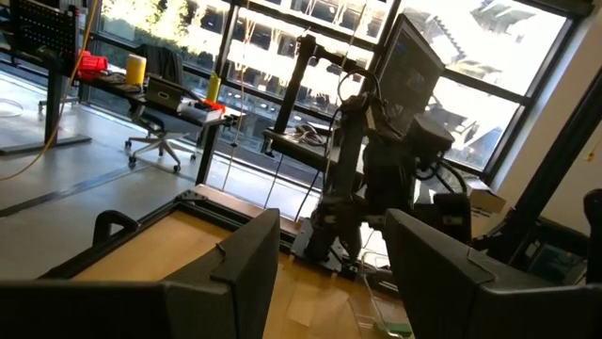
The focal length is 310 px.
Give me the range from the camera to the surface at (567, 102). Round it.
9 feet

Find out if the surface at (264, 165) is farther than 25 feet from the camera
no

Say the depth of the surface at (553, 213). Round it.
9 feet

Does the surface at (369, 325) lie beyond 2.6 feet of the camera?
no

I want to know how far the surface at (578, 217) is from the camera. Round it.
9 feet

